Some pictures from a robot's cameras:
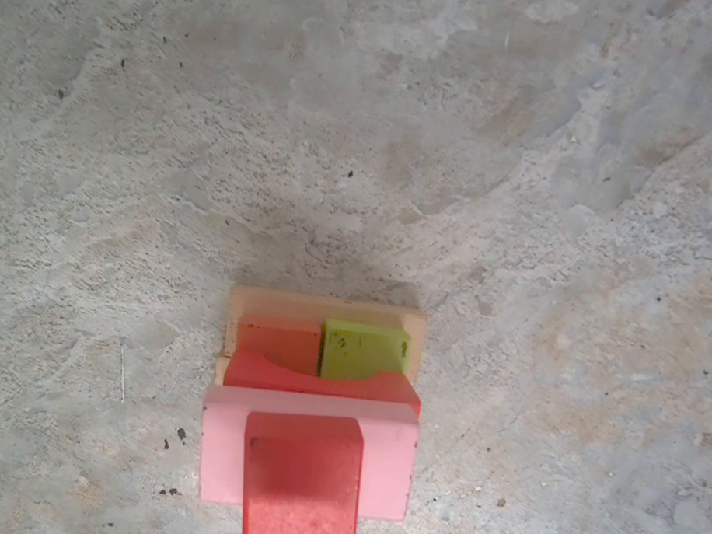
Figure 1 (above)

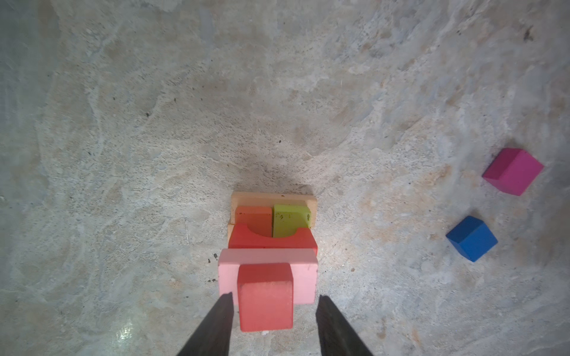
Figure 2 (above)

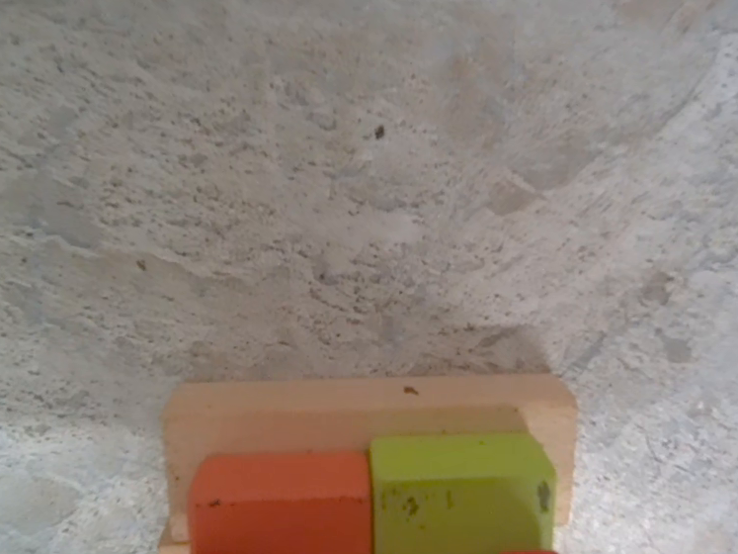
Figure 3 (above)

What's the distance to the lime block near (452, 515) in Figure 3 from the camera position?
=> 10.3 cm.
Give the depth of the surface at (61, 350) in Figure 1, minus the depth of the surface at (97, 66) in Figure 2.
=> 4.5 cm.
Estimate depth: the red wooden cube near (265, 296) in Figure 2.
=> 10.4 cm.
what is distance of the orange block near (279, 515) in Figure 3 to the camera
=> 10.2 cm.
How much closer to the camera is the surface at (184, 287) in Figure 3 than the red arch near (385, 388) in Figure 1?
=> 3.9 cm.
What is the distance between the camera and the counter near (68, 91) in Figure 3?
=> 11.7 cm.
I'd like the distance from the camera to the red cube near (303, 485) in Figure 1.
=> 12.3 cm.
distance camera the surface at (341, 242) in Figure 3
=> 12.4 cm.
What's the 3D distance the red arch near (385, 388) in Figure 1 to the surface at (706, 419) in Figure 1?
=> 15.3 cm.
